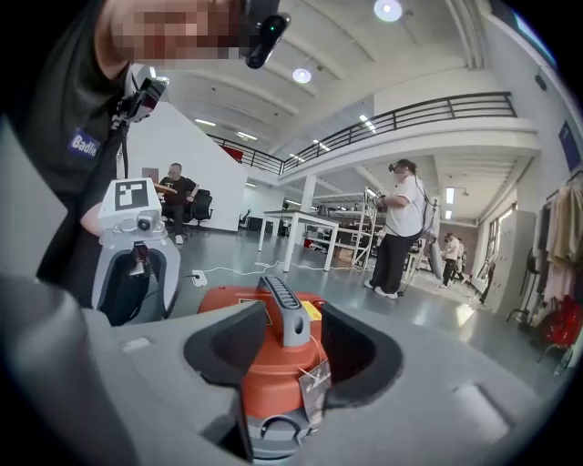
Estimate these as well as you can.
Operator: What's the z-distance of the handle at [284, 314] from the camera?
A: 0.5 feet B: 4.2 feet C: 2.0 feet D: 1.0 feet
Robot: A: 0.5 feet
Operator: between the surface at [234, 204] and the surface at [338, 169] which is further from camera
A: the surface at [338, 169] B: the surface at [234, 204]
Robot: B: the surface at [234, 204]
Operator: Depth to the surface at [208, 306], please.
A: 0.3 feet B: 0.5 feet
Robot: B: 0.5 feet
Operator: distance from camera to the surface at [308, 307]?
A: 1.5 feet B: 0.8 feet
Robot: B: 0.8 feet
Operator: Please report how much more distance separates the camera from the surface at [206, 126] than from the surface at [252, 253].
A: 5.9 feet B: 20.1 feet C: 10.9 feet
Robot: C: 10.9 feet
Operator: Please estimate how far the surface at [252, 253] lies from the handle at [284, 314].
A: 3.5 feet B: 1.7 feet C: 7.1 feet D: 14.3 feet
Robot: C: 7.1 feet
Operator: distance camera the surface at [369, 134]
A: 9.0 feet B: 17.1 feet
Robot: A: 9.0 feet
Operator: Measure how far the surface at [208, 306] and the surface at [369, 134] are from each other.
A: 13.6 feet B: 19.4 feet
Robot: A: 13.6 feet
